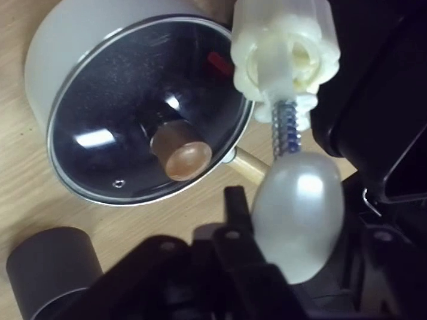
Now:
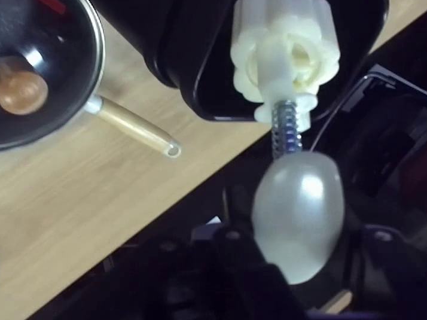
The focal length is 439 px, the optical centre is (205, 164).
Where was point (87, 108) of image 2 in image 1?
[223, 160]
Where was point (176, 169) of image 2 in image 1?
hidden
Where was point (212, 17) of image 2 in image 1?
[422, 106]
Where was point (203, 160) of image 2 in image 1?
hidden
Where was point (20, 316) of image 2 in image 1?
out of view
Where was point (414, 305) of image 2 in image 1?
on the gripper
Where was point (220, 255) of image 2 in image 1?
on the gripper
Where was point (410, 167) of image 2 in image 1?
out of view
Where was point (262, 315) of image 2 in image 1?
on the gripper
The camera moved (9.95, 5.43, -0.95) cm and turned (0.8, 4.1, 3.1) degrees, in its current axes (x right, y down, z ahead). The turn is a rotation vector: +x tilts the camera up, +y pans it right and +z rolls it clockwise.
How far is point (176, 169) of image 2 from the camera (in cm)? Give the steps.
Same point in image 1: hidden, so can't triangulate
Depth ≈ 69.8 cm
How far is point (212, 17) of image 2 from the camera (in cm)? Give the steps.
Same point in image 1: (422, 106)
Lens distortion: small
Corrected for the turn = (422, 106) rotated by (-0.8, -4.1, -3.1) degrees = (381, 104)
Shift in x = 381 - 212 = 169 px
Pixels from centre = 381 - 205 = 176 px
Depth = (focal length * move right - pixels from centre * move ahead) / shift = (439 * 9.95 - 176 * (-0.95)) / 169 = (4368.05 - (-167.2)) / 169 = 4535.25 / 169 = 26.8 cm
